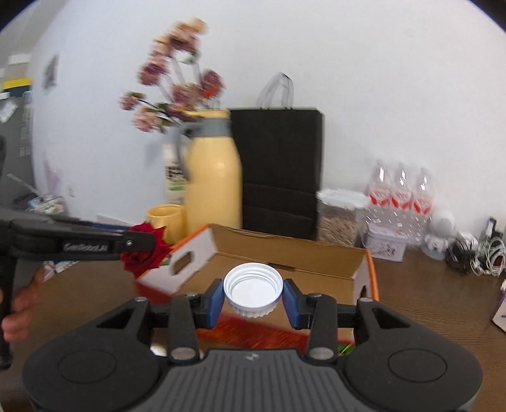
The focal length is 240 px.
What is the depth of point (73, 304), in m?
0.33
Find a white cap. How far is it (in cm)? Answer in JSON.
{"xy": [253, 289], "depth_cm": 14.5}
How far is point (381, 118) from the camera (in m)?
0.51
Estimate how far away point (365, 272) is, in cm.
35.9
